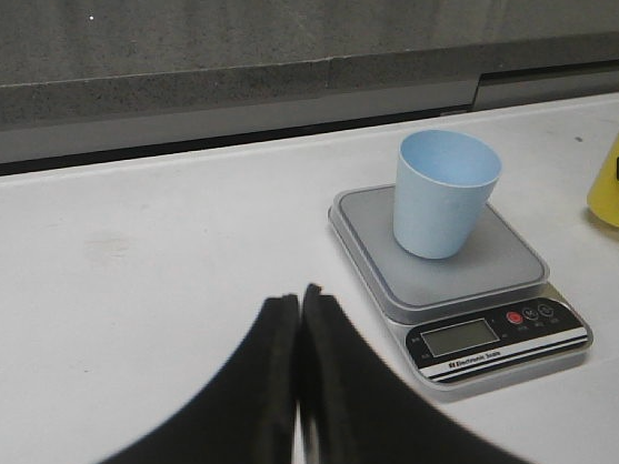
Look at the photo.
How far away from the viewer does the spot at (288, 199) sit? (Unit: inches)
~21.5 inches
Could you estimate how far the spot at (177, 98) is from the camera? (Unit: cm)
~54.3 centimeters
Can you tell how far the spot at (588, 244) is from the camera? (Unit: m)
~0.528 meters
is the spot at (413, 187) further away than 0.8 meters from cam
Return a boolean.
false
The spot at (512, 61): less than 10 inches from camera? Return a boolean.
false
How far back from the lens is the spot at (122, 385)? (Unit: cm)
~37.7 centimeters
